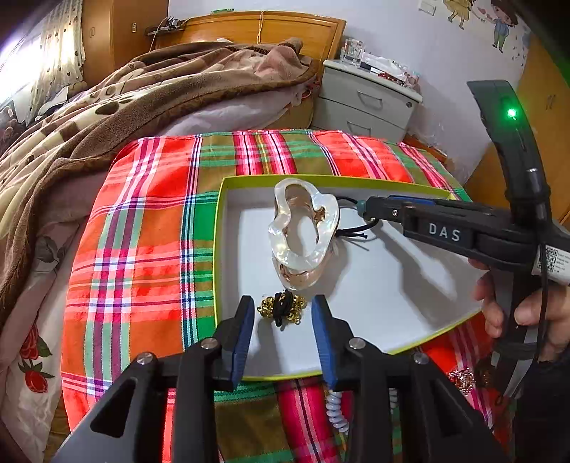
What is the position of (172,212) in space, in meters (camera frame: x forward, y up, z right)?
(0.182, 0.031, -0.100)

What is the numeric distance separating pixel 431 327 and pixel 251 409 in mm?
157

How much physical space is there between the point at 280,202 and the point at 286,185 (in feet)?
0.070

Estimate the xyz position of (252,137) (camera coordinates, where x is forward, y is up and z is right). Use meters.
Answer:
(0.273, 0.149, -0.040)

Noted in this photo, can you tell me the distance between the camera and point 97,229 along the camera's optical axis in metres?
0.157

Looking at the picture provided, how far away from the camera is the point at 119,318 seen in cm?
12.1

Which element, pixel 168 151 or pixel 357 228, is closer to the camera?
pixel 357 228

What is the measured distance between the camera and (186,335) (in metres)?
0.127

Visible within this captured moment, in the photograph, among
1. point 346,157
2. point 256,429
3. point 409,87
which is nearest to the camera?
point 256,429

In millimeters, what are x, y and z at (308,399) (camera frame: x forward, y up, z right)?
(113, -97, 17)

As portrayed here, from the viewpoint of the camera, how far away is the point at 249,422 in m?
0.099

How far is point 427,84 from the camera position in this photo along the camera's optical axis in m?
0.758

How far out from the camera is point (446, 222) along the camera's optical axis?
0.086m

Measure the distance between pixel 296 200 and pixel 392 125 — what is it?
0.796 metres

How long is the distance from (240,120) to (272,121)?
178 millimetres

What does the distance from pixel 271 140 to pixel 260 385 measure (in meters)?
0.272

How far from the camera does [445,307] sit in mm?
161

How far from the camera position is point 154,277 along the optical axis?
5.73 inches

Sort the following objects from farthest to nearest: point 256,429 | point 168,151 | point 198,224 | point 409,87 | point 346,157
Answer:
1. point 409,87
2. point 346,157
3. point 168,151
4. point 198,224
5. point 256,429

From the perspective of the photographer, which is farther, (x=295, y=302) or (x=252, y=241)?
(x=252, y=241)

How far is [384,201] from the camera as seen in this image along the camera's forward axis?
0.161m

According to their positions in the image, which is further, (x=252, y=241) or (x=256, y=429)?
(x=252, y=241)

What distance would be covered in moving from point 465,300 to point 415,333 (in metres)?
0.093
